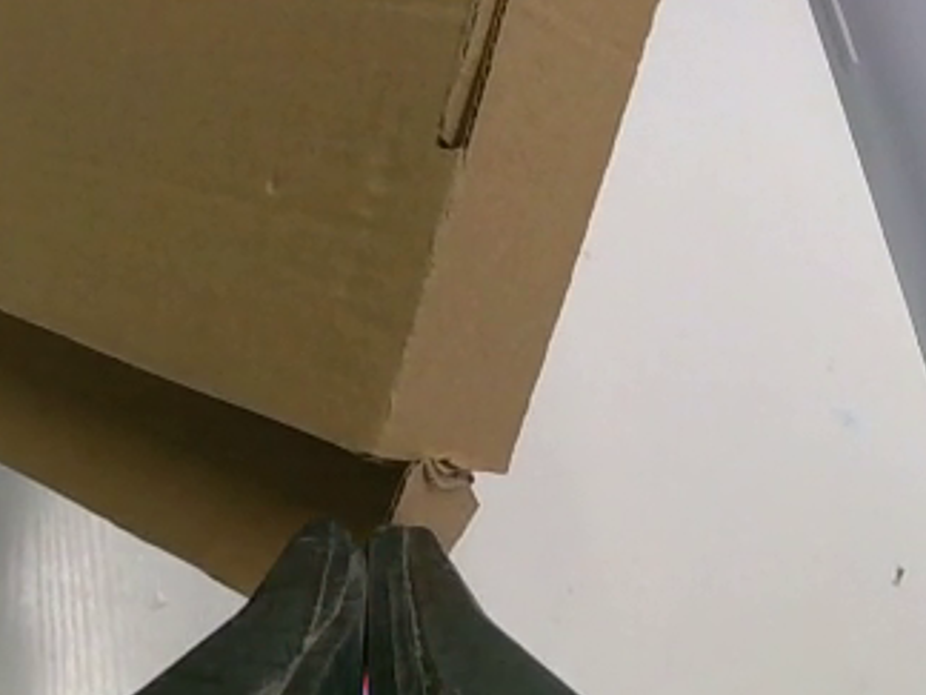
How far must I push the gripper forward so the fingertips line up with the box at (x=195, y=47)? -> about 7 centimeters
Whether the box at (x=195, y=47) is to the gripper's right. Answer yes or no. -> no
